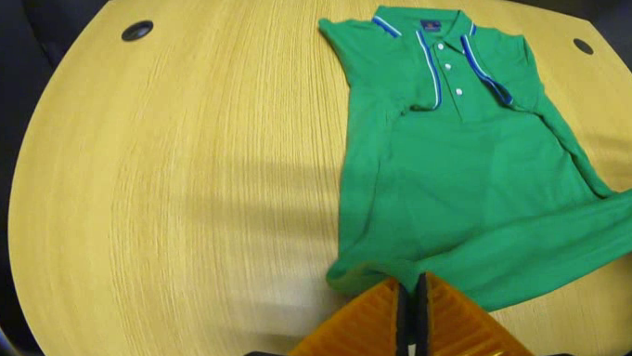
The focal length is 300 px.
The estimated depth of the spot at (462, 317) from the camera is 82 mm.
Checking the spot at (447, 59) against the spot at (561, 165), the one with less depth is the spot at (561, 165).
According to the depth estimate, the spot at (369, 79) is 260 mm from the camera.
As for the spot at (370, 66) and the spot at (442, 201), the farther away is the spot at (370, 66).
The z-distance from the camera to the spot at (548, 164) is 214 mm.
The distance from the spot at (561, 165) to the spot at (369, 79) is 211 mm.
